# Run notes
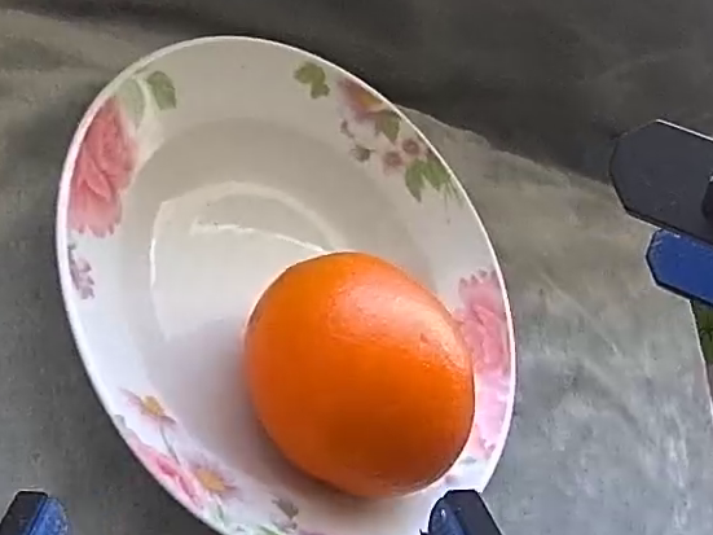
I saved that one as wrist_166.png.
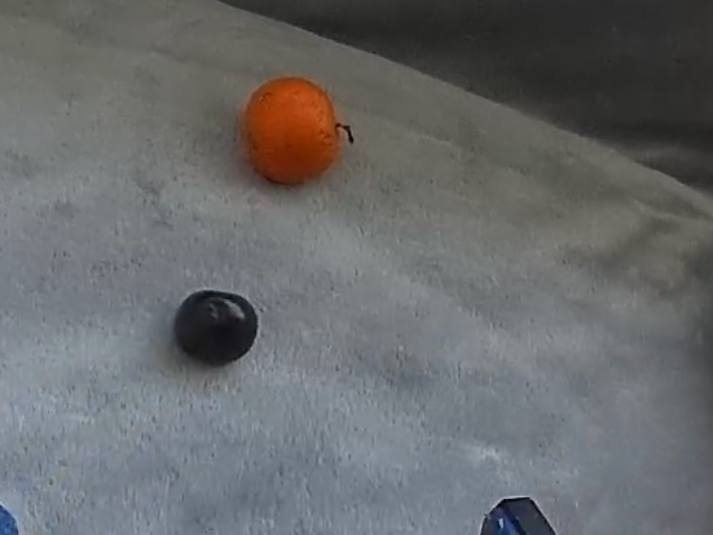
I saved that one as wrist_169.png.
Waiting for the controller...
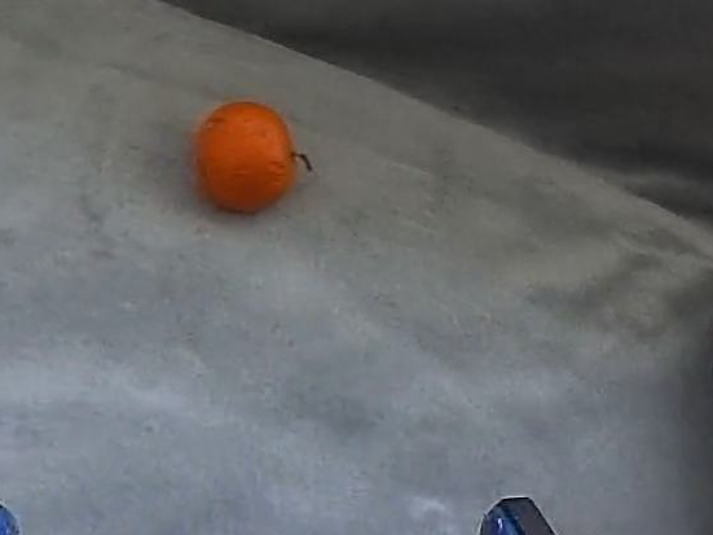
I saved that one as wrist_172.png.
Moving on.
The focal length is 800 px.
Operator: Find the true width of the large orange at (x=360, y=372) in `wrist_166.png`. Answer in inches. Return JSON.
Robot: {"estimate_in": 2.9}
